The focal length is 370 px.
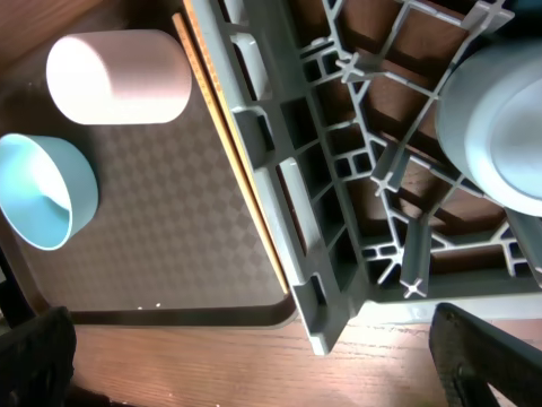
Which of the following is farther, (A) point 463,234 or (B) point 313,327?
(A) point 463,234

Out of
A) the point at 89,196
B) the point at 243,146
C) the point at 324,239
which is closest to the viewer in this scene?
the point at 243,146

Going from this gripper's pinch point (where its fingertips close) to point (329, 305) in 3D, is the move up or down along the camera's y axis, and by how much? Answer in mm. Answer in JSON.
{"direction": "down", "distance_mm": 24}

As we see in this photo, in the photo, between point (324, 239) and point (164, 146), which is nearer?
point (324, 239)

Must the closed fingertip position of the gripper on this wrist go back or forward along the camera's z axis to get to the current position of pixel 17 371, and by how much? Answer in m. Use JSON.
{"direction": "back", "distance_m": 0.026}

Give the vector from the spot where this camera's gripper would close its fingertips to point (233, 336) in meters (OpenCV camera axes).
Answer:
(-0.031, 0.098, 0.270)

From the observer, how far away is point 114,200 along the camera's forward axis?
36.6 centimetres

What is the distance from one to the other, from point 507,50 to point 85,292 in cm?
46.3

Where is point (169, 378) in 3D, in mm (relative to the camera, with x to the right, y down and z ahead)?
(-120, 207, 427)

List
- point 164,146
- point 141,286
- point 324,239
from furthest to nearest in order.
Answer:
point 141,286 → point 164,146 → point 324,239

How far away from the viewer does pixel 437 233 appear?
0.251 meters

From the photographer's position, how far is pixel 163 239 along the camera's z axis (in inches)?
14.00

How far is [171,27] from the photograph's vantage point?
281mm

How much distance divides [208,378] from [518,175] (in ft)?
1.212

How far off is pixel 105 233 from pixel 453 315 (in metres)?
0.372

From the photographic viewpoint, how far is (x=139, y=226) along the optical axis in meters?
0.363

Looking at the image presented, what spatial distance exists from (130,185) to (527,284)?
322mm

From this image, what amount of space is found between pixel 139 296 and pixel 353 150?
0.942ft

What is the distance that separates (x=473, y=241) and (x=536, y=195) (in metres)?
0.120

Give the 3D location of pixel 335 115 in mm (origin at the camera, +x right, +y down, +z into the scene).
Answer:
(44, -60, 254)

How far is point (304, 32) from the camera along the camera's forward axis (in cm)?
24.5

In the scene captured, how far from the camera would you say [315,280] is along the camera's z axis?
0.698ft

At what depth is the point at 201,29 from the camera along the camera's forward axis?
0.555 feet

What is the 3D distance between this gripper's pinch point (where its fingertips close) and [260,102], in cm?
12.6

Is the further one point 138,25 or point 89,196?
point 89,196

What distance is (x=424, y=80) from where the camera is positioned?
23.0 centimetres

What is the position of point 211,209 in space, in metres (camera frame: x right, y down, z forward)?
(-0.053, 0.005, 0.322)
